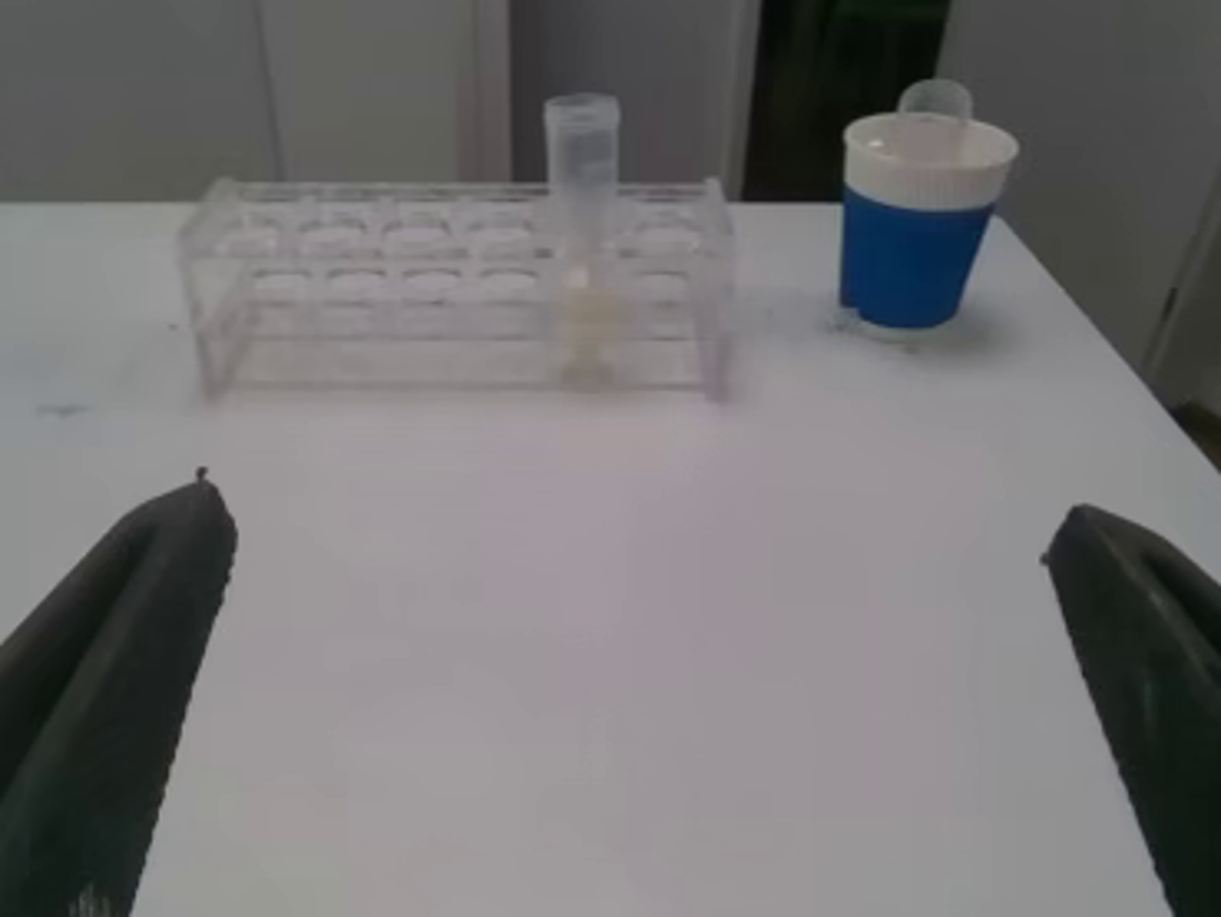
Does the cup seen at [931, 157] stretch wider than 10cm?
=> no
How long is the cup seen at [931, 157] please? Answer in cm.
=> 11.4cm
